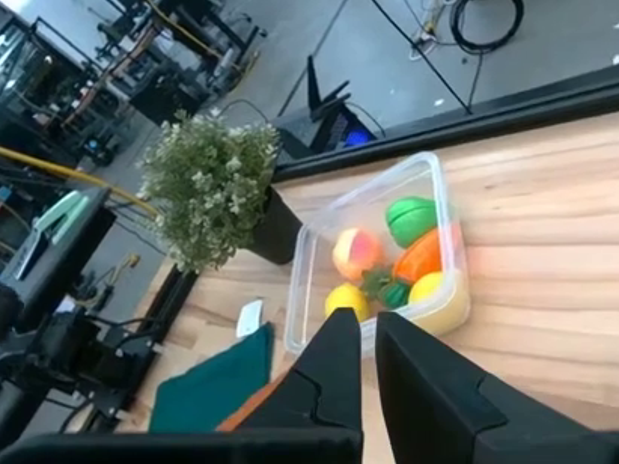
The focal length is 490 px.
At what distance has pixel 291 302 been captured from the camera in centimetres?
46.7

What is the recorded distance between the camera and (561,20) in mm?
1868

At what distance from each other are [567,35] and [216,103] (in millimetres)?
3245

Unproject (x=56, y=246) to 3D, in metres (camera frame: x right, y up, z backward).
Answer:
(-0.527, -0.030, -1.014)

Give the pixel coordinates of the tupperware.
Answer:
(368,342)

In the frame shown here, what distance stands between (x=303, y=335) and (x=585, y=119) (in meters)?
0.320

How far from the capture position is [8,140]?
4240mm

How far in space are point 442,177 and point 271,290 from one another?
0.290 meters

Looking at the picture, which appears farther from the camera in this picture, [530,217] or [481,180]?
[481,180]

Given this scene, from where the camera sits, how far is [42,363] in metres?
0.659

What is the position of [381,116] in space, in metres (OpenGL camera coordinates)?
(0.347, 0.551, -2.367)

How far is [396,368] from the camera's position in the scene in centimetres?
8.4

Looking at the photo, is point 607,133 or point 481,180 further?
point 481,180

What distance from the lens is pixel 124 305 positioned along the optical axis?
3.283m

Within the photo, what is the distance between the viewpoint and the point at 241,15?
15.959 feet

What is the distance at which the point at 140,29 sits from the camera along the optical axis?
4304mm

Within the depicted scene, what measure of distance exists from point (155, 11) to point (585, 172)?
4439mm

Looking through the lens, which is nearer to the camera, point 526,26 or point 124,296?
point 526,26
